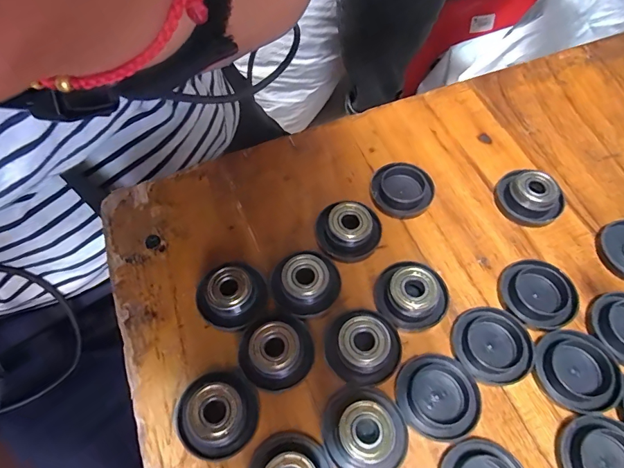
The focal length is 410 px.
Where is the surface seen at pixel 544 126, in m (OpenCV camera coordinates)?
(0.138, -0.064, 0.249)

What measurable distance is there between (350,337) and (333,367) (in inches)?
0.67

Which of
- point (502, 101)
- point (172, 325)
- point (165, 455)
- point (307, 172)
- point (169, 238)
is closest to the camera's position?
point (165, 455)

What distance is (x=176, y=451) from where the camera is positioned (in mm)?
162

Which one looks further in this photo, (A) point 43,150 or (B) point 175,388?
(A) point 43,150

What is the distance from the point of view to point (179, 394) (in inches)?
6.80

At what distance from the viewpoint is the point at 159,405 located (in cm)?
17.1

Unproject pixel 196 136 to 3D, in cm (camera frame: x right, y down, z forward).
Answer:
(-9.0, -7.6, 31.7)

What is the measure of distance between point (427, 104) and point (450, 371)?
16.1 centimetres

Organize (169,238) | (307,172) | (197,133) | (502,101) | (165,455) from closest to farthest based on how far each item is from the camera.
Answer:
(165,455) < (169,238) < (307,172) < (502,101) < (197,133)

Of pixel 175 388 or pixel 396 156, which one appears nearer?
pixel 175 388

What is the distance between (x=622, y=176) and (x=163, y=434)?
0.264m

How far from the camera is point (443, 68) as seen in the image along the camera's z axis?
771mm

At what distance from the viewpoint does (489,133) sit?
9.68 inches

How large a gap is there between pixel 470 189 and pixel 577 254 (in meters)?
0.059

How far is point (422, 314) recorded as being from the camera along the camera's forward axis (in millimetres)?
184

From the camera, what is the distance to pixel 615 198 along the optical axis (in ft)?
0.726

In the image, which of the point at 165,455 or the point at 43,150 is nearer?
the point at 165,455

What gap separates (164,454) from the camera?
0.530ft

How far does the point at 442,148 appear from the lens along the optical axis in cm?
24.0

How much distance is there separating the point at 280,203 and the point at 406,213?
0.220 feet

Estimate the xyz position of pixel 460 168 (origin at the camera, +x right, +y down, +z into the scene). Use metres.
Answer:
(0.082, -0.037, 0.233)

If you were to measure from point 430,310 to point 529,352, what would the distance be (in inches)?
1.68
